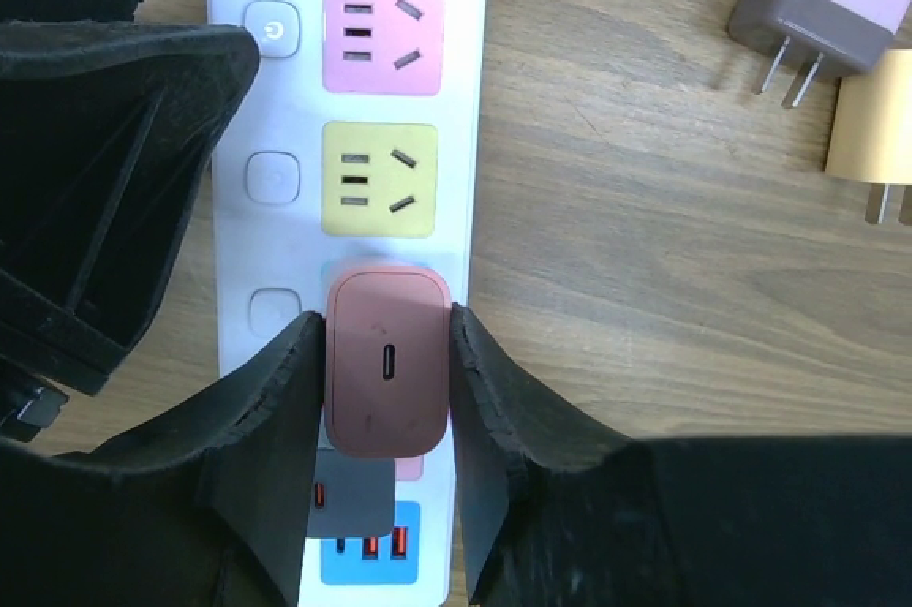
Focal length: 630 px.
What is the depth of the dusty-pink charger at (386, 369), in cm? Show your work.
Real size ≈ 4.3 cm
Edge pixels: (385, 459), (389, 266)
Apparent size = √((389 − 385)² + (459 − 266)²) = 193 px
Depth = focal length × real size ÷ apparent size = 630 × 4.3 ÷ 193 = 14.0 cm
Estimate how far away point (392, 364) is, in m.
0.14
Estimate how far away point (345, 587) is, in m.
0.22
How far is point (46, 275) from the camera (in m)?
0.11
